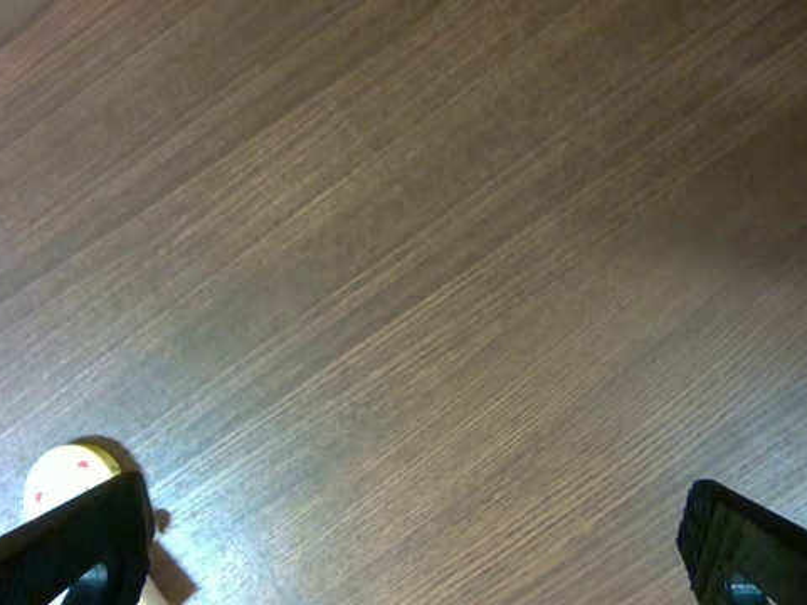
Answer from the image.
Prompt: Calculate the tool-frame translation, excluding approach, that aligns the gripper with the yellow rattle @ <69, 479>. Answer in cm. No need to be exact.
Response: left by 18 centimeters, down by 12 centimeters

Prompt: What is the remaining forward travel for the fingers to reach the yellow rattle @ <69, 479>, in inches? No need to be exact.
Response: 5 inches

